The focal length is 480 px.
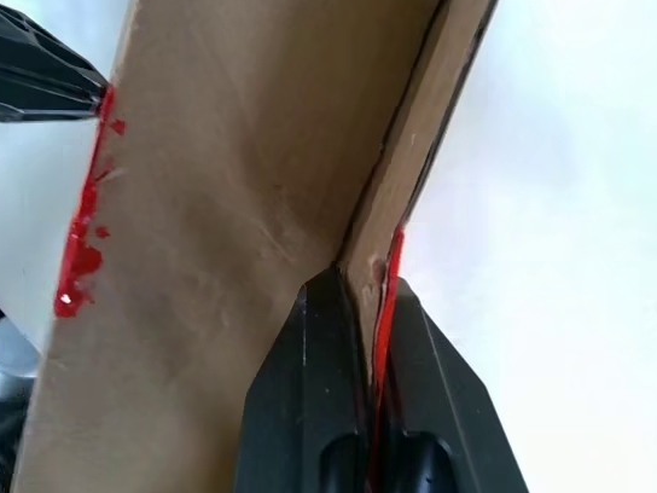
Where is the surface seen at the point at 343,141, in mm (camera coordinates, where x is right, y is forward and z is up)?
(4, 120, 26)

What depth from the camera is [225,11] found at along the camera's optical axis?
0.322ft

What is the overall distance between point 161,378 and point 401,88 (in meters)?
0.091

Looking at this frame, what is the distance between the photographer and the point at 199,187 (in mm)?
102

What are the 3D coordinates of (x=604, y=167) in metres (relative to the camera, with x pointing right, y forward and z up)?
(0.089, 0.153, 0.026)

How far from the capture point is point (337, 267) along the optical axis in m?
0.098

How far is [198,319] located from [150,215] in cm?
2.5

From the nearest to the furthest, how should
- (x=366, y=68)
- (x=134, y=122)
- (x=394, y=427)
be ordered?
(x=394, y=427)
(x=134, y=122)
(x=366, y=68)

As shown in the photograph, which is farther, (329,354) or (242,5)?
(242,5)

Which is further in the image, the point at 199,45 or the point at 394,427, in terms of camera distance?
the point at 199,45

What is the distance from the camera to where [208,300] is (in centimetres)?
10.5

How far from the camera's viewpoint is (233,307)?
0.107 meters

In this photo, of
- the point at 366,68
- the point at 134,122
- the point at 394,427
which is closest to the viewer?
the point at 394,427

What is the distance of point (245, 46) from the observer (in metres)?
0.103

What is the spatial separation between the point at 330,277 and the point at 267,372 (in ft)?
0.097

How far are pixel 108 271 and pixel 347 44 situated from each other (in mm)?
76

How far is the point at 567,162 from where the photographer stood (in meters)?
0.157

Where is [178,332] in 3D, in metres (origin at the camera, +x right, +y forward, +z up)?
(-0.032, 0.101, -0.018)

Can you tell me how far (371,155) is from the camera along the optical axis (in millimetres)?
123

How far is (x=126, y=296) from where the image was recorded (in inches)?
3.67

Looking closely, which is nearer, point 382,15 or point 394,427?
point 394,427
